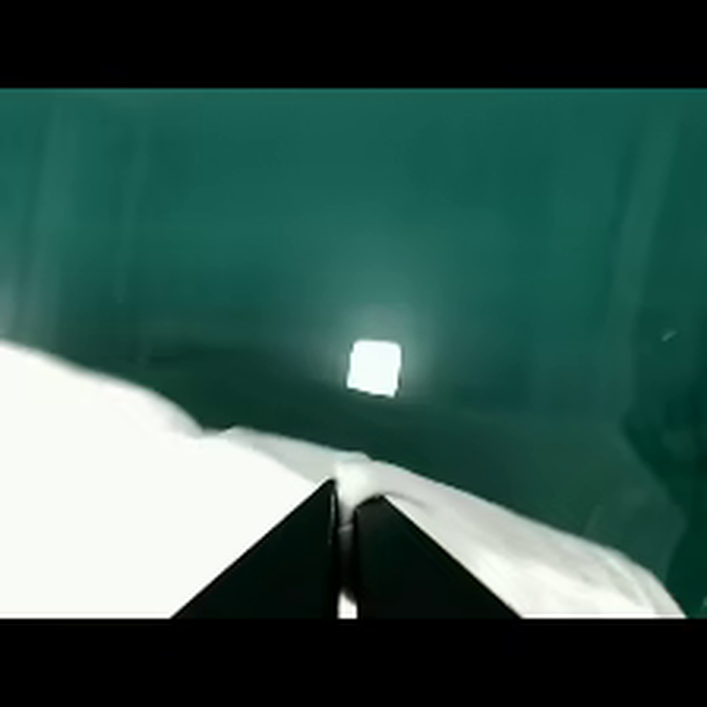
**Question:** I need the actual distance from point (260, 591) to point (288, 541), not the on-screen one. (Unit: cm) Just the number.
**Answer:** 2.0

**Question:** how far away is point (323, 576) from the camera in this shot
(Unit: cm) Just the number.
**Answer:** 12.3

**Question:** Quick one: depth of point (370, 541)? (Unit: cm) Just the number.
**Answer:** 13.2

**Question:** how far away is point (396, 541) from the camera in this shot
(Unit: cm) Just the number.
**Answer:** 12.9

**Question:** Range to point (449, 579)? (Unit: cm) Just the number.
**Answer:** 11.4

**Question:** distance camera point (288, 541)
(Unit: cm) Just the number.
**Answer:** 13.1

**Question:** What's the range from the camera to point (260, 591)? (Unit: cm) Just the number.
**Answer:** 11.1

